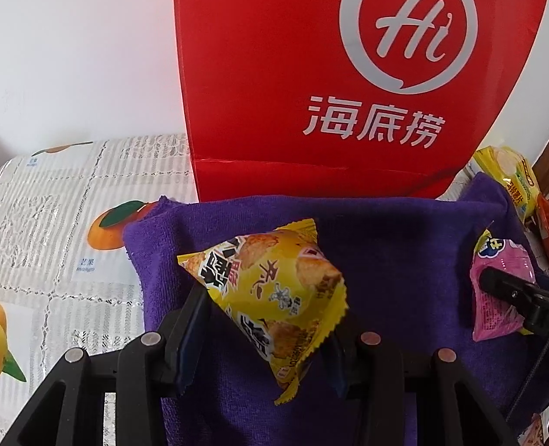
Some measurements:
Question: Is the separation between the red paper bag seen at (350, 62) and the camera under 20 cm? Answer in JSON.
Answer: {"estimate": true}

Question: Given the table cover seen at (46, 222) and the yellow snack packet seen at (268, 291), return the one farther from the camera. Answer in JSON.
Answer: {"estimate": "table cover"}

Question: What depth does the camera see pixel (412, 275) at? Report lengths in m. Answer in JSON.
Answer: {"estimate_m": 0.179}

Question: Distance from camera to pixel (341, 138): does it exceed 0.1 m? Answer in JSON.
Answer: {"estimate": true}

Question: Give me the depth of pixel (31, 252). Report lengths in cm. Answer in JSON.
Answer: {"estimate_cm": 15.0}

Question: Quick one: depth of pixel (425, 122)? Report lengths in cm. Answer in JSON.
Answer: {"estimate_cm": 14.0}

